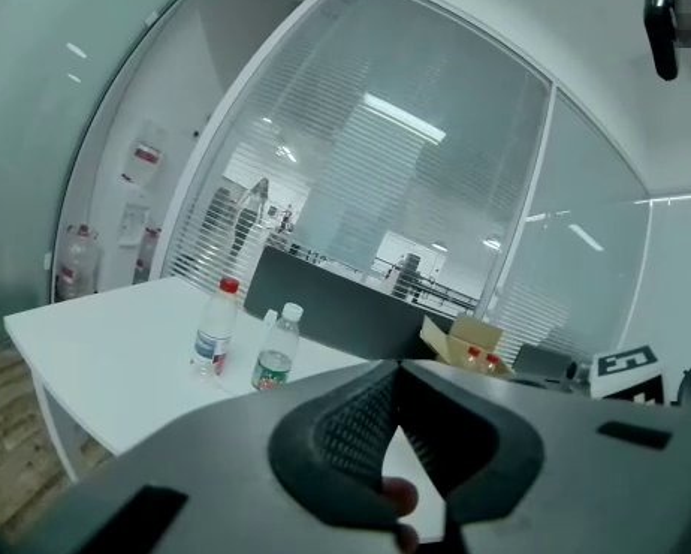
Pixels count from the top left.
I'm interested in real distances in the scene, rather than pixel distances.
<question>How far would I have to move to get from the spot at 406,166 to the spot at 560,337 in a straight line?</question>
<answer>~45.1 inches</answer>
<question>distance camera the spot at 220,163</question>
<answer>~29.8 inches</answer>
<question>Find the distance between the spot at 492,268 and the spot at 220,163.</question>
<answer>~45.2 inches</answer>
<question>In three-dimensional space, how far apart are the spot at 540,316 and the spot at 260,333?</question>
<answer>~45.7 inches</answer>
<question>Say the depth of the spot at 260,333.</question>
<answer>~28.0 inches</answer>
<question>The spot at 573,110 is how far from the camera?</question>
<answer>~25.3 inches</answer>
<question>Need depth of the spot at 492,268 from the camera.</question>
<answer>~31.5 inches</answer>
